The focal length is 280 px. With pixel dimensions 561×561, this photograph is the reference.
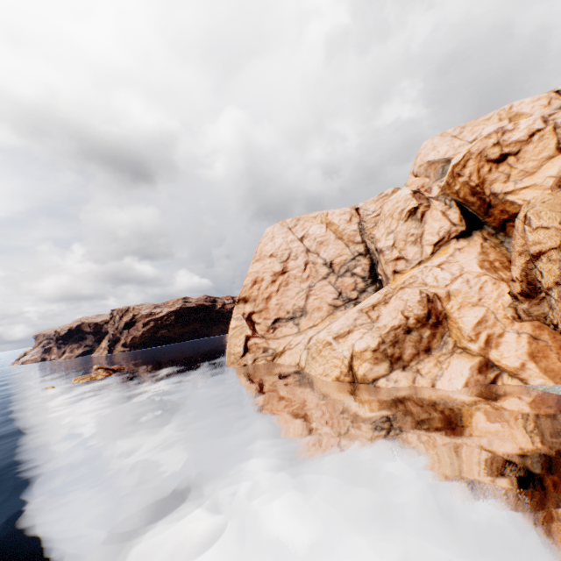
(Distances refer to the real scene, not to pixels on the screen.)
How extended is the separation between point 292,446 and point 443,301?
20924 mm

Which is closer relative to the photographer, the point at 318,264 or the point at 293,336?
the point at 293,336

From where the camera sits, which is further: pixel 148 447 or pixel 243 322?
pixel 243 322

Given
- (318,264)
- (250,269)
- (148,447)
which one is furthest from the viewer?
(250,269)

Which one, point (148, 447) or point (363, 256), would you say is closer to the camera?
point (148, 447)

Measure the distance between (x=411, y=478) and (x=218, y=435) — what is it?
1344 centimetres

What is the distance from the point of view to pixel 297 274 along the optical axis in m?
57.0

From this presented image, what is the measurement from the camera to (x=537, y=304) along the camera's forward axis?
955 inches

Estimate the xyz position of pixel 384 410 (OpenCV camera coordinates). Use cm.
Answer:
(770, 964, 2078)

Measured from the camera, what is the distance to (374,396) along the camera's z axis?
2366cm

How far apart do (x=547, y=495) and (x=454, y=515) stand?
12.8 ft

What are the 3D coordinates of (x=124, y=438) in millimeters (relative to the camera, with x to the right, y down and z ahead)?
(-12873, 13018, 23078)

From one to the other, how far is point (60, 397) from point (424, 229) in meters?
57.8

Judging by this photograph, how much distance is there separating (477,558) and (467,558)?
0.29m

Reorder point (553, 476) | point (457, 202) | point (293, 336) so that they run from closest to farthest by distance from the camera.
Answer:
point (553, 476)
point (457, 202)
point (293, 336)

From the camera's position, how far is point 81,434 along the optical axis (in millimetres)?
25562

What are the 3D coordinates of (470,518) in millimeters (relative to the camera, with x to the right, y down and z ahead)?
(7199, 9028, 10641)

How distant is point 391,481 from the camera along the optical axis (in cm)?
1327

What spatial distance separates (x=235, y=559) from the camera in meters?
10.5

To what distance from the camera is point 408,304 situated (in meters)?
29.1

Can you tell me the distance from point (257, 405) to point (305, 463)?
10763 mm

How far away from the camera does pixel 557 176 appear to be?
27516 millimetres

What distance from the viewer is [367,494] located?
12.7m
